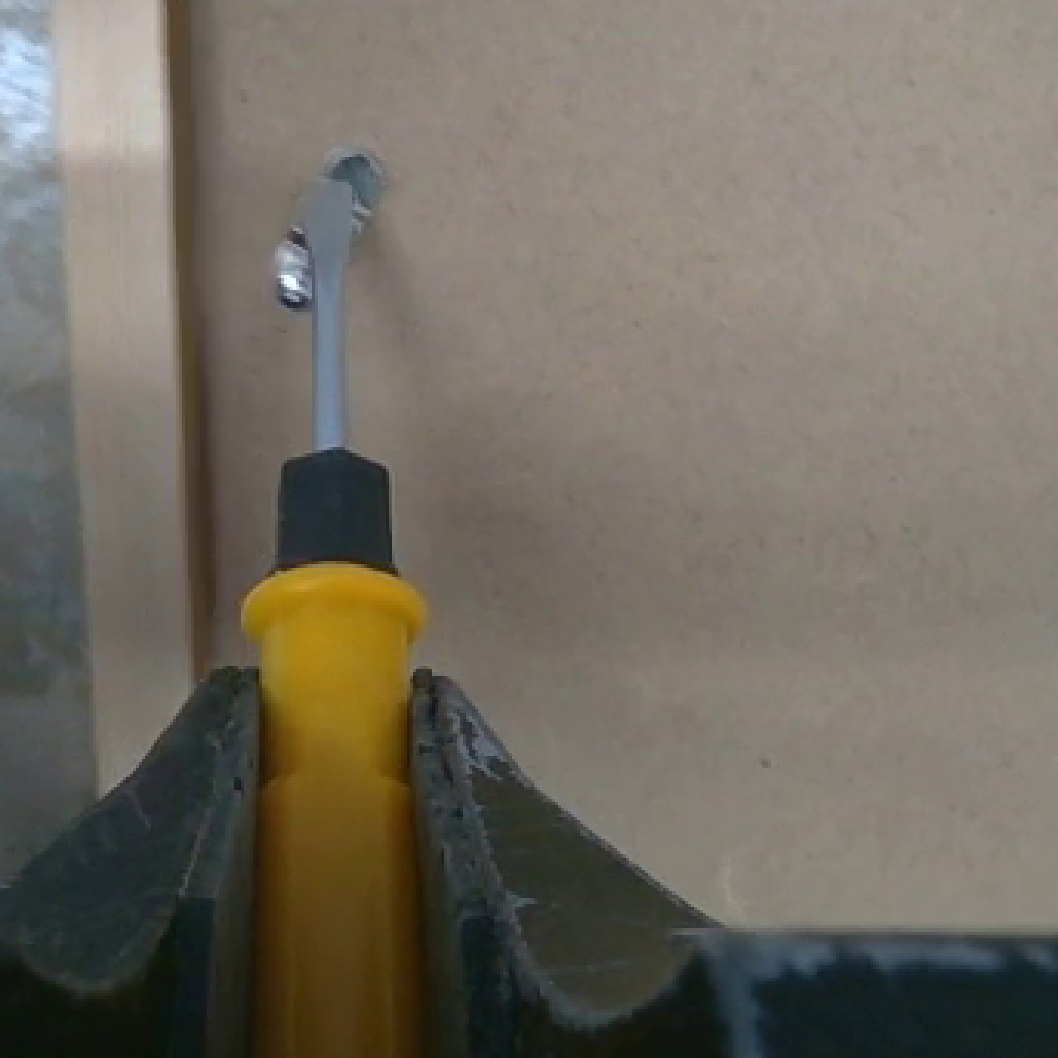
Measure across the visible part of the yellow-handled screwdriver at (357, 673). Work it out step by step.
Physical span ≈ 1.4 cm
Edge pixels: (264, 674), (409, 673)
Span in the image = sqrt((409 - 264)^2 + (674 - 673)^2) = 145 px
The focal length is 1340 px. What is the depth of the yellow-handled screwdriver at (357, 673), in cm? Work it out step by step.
Distance = focal length * physical span / span in the image = 1340 * 1.4 / 145 = 12.9 cm
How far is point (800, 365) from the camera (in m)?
0.176
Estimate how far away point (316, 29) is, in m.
0.175
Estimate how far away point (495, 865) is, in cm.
8.9
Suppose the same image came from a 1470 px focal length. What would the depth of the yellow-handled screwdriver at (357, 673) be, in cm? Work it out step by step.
Distance = focal length * physical span / span in the image = 1470 * 1.4 / 145 = 14.2 cm
